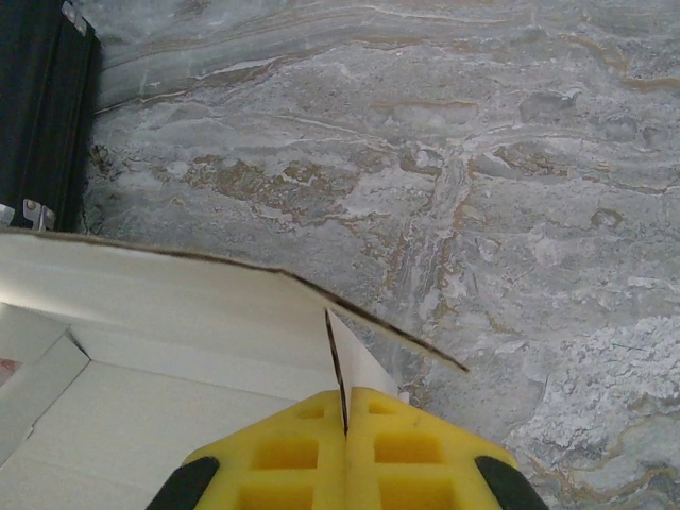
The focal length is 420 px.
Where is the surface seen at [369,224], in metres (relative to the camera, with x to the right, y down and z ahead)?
(0.016, -0.018, 0.245)

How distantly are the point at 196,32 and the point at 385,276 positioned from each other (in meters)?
0.264

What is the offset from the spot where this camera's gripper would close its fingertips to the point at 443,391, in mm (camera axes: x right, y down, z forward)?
(50, 32, 112)

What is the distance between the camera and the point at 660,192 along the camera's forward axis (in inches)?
8.53

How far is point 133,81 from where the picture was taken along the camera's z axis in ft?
1.087

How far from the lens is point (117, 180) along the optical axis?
0.978 feet

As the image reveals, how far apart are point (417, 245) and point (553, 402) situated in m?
0.102

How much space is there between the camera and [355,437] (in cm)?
7.0

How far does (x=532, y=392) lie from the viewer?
0.646 ft

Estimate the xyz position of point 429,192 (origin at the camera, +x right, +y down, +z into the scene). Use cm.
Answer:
(5.2, -3.7, 24.4)

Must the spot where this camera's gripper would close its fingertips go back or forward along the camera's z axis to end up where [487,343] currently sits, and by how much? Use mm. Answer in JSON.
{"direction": "forward", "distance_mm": 115}

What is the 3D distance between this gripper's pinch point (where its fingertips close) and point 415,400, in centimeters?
12.4

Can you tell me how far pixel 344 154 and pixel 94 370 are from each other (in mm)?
202

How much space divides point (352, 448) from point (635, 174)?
0.769 ft

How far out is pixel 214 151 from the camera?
288 mm

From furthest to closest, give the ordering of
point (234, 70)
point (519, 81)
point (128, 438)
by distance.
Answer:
1. point (234, 70)
2. point (519, 81)
3. point (128, 438)

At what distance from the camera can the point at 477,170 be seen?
0.243 metres

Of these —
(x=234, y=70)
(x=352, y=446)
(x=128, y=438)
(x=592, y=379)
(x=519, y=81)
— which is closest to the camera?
(x=352, y=446)

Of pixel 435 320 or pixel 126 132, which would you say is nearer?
pixel 435 320

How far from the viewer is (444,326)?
0.216 metres

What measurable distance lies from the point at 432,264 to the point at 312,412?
16.0 centimetres

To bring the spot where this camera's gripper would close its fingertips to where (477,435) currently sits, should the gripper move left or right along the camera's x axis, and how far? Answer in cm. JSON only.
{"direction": "right", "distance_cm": 6.4}

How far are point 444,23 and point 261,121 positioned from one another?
144mm

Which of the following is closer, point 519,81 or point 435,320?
point 435,320

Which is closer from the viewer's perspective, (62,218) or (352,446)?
(352,446)

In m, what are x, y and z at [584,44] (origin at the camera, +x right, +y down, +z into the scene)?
(0.153, -0.133, 0.258)

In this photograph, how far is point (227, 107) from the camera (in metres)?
0.300
